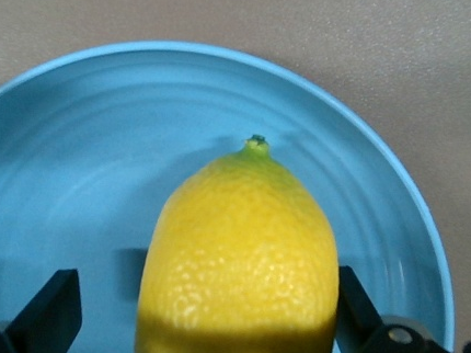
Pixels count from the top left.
* **lateral correction for the lemon at 239,293:** right: 1.2 cm
* **vertical error from the gripper's centerline to the blue plate at 54,177, wrist view:** up: 3.9 cm
* **the blue plate at 54,177 side relative to gripper (left/right):** left
